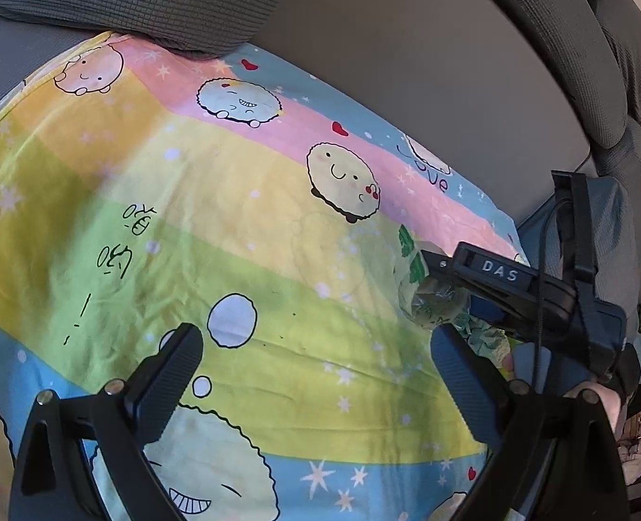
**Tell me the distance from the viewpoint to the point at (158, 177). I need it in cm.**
It's roughly 19.4 centimetres from the lens.

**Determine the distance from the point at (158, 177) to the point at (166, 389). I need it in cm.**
~17.7 centimetres

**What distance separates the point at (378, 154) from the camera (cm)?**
Roughly 36.4 centimetres from the viewpoint.

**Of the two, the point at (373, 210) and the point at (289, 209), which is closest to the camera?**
The closer one is the point at (289, 209).

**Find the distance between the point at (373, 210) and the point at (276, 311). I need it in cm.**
16.4 centimetres or so.

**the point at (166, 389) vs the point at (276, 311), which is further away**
My answer is the point at (276, 311).

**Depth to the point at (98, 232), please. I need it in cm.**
It's 15.4 centimetres away.

